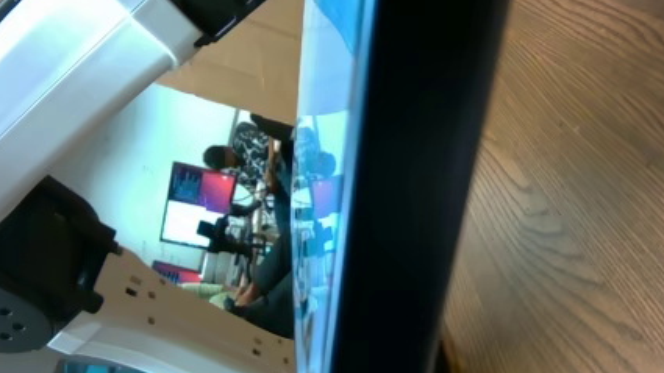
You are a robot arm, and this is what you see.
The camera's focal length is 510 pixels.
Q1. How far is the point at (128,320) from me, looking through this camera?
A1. Close to 32.6 cm.

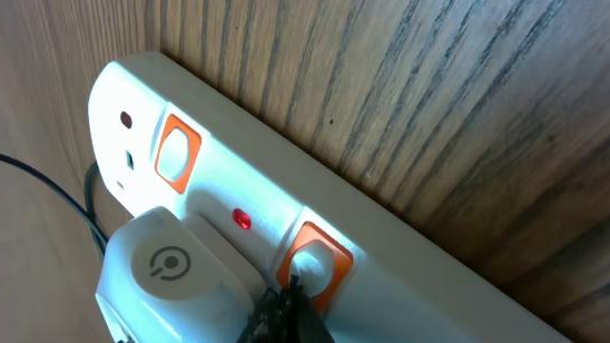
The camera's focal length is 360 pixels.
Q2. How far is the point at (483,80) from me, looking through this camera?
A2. Close to 7.2 cm.

